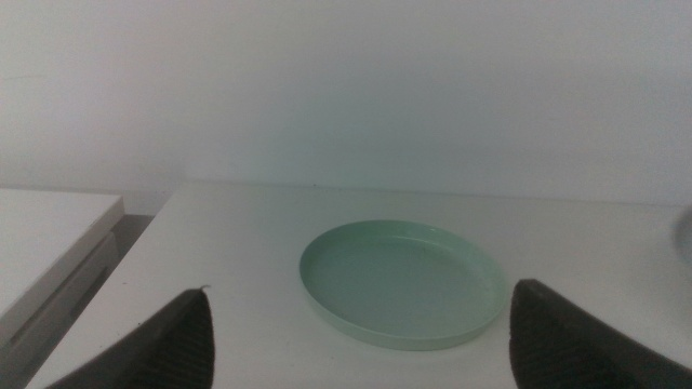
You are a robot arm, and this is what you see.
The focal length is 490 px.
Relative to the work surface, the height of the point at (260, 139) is 6.5 cm.
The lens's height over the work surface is 27.2 cm.
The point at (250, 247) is 0.0 cm above the work surface.
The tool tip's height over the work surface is 19.3 cm.
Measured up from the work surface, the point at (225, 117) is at 9.1 cm.
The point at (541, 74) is 16.4 cm above the work surface.
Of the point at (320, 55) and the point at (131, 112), the point at (131, 112) is lower.
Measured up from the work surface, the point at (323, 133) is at 7.6 cm.
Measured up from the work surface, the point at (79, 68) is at 14.3 cm.
